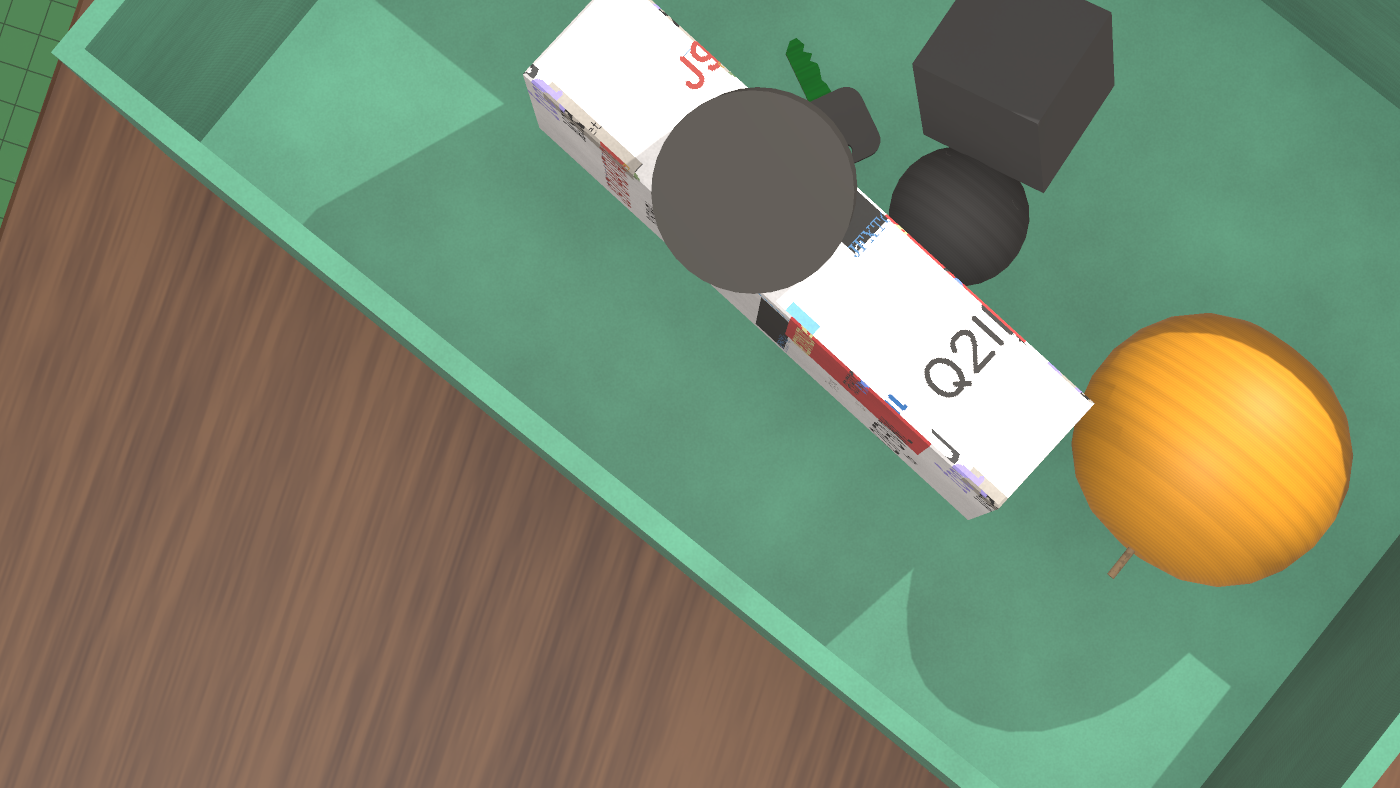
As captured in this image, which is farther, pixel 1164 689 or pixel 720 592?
pixel 1164 689

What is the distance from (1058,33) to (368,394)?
0.242 metres

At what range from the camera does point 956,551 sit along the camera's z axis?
924mm

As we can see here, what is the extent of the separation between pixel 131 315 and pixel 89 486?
55 mm

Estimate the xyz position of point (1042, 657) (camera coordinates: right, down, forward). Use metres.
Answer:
(0.106, 0.081, 0.922)

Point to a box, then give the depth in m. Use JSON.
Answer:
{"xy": [851, 308], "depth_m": 0.836}

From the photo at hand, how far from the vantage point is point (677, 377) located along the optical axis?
3.045 feet

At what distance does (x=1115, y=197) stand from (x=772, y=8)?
0.123 m

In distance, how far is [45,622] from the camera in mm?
925

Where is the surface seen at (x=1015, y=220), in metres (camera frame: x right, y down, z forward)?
(0.095, -0.052, 0.896)

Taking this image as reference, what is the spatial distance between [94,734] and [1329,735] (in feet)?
1.233

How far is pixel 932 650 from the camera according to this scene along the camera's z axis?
3.025 feet

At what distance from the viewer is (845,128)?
3.056ft

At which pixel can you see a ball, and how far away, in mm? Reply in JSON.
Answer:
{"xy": [962, 213], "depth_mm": 889}

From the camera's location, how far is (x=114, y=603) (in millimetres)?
925

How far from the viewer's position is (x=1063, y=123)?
34.43 inches

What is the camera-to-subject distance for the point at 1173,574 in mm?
880

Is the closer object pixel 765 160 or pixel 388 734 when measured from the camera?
pixel 765 160

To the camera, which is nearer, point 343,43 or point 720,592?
point 720,592
